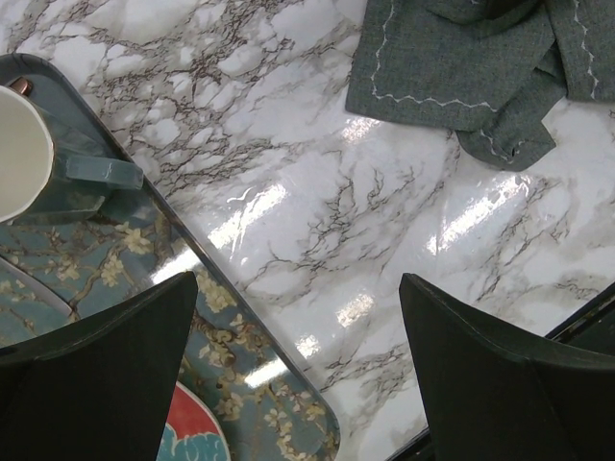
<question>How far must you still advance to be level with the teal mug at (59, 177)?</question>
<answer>roughly 88 mm</answer>
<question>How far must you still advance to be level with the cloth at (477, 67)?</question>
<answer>roughly 225 mm</answer>
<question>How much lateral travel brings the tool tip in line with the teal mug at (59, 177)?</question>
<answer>143 mm left</answer>
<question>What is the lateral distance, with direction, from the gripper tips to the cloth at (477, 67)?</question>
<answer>146 mm right</answer>
